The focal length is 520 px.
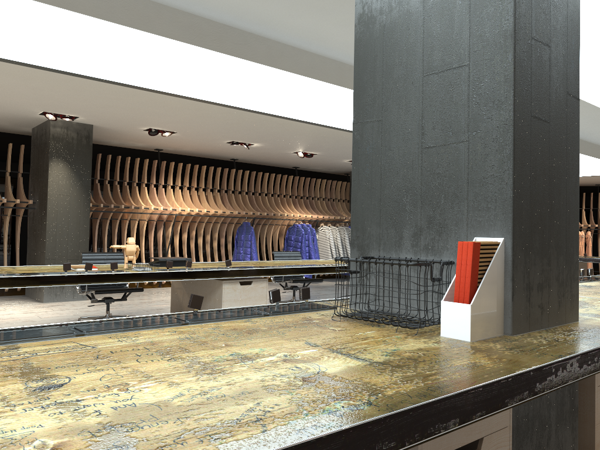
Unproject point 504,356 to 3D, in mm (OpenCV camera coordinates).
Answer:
(662, 454, 1679)

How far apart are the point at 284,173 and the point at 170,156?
4.00 meters

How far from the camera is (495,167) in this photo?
2110 millimetres

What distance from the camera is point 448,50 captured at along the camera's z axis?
7.56 ft

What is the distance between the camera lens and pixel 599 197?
15.2 metres

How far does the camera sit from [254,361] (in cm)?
155

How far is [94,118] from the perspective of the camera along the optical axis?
780 cm

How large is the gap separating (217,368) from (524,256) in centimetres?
133

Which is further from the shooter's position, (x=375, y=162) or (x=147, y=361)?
(x=375, y=162)

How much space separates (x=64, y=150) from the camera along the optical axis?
7.97m

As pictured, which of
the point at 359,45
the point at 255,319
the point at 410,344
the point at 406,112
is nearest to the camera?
the point at 410,344

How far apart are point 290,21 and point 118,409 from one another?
352cm

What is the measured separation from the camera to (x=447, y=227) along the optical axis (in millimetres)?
2273

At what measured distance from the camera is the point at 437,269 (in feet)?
7.56

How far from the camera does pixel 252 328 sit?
2073 millimetres

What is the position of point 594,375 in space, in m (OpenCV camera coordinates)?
(1.39, 0.75, 2.44)

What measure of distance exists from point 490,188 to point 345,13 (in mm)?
2276

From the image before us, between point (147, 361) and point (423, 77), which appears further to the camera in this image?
point (423, 77)

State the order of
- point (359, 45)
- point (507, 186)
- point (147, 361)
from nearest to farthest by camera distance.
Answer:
point (147, 361) < point (507, 186) < point (359, 45)

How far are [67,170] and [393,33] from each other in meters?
6.78

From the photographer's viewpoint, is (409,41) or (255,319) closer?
(255,319)

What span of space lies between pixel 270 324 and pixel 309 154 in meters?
8.79

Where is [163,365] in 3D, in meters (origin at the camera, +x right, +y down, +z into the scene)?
(-0.39, 0.42, 1.48)
